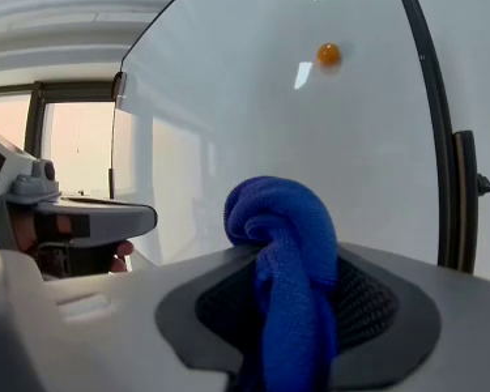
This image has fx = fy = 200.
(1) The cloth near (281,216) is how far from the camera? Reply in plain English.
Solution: The cloth near (281,216) sits about 9.5 centimetres away.
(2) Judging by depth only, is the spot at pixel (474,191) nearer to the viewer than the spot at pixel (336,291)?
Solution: no
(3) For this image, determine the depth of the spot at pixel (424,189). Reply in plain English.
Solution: I'd say 16.1 centimetres.
